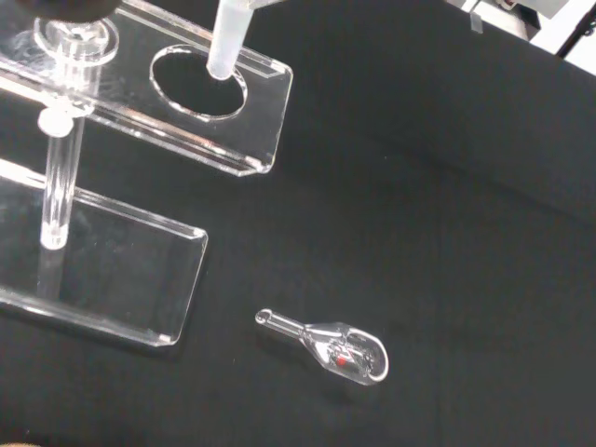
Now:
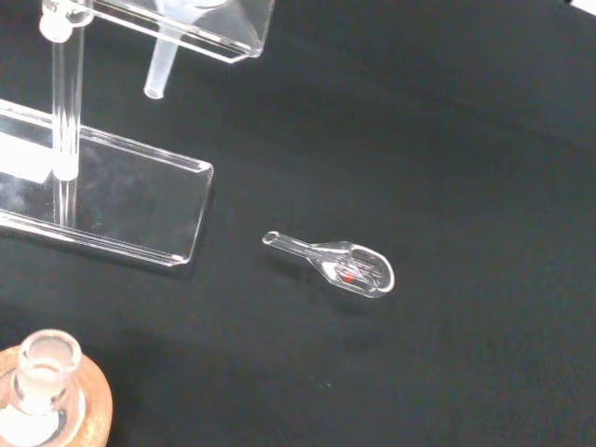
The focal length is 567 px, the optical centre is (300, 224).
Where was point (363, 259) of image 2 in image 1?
[358, 342]
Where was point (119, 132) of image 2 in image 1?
[113, 195]
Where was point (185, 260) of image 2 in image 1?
[173, 341]
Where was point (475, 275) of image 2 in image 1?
[470, 357]
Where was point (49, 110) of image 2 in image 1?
[42, 172]
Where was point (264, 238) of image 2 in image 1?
[257, 316]
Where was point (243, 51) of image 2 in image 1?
[253, 166]
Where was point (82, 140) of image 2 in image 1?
[74, 203]
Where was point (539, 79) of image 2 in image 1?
[542, 144]
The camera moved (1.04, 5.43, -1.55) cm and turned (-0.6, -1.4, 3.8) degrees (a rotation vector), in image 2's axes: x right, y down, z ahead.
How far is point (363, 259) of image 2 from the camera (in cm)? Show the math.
In image 1: (358, 342)
Lens distortion: small
Without the rotation = (358, 342) rotated by (0.6, 1.4, -3.8) degrees = (379, 332)
Shift in y = 332 - 259 = 73 px
Pixels from centre = 332 - 224 = 108 px
Depth = (focal length * move down - pixels from centre * move ahead) / shift = (567 * 5.43 - 108 * (-1.55)) / 73 = (3078.81 - (-167.4)) / 73 = 3246.21 / 73 = 44.5 cm
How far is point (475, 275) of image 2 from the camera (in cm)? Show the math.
In image 1: (470, 357)
Lens distortion: small
Without the rotation = (470, 357) rotated by (0.6, 1.4, -3.8) degrees = (493, 340)
Shift in y = 340 - 275 = 65 px
Pixels from centre = 340 - 224 = 116 px
Depth = (focal length * move down - pixels from centre * move ahead) / shift = (567 * 5.43 - 116 * (-1.55)) / 65 = (3078.81 - (-179.8)) / 65 = 3258.61 / 65 = 50.1 cm
